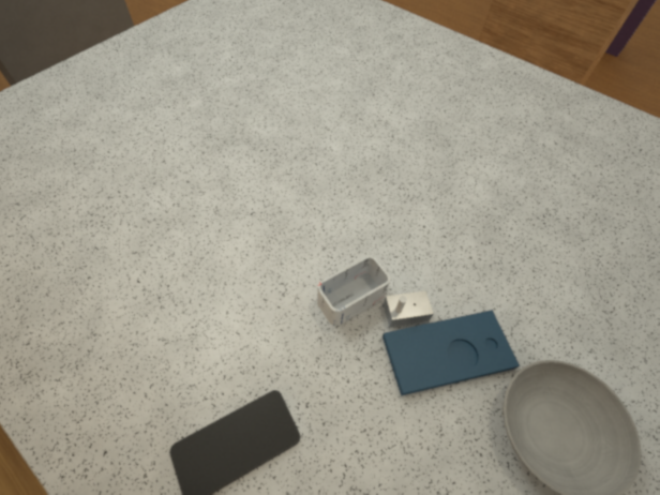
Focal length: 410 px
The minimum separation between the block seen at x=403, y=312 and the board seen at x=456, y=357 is 8 mm.
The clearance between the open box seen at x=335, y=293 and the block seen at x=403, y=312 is 6 mm.
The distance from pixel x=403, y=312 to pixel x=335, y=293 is 106 mm.
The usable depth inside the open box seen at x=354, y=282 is 49 mm.
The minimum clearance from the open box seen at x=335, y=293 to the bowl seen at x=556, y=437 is 196 mm.
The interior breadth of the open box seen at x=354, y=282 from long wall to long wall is 46 mm.
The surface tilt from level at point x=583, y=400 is 36°.
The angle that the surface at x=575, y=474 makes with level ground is 30°.
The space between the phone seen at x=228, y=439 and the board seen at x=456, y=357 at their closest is 142 mm.
